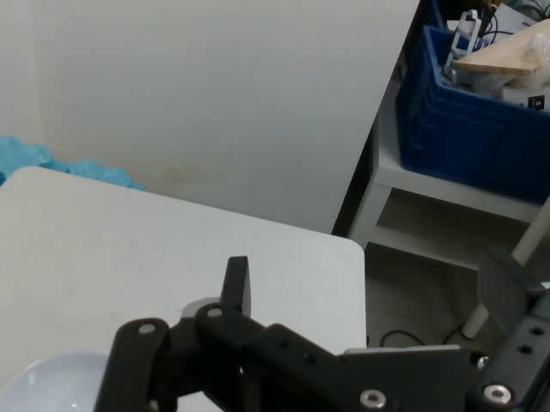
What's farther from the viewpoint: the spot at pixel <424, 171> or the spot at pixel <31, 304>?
The spot at pixel <424, 171>.

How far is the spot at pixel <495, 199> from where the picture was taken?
About 128 cm.

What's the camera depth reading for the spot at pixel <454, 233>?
About 155 cm.

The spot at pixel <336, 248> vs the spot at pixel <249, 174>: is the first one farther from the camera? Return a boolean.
False

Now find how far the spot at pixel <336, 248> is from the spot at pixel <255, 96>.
About 40 cm.

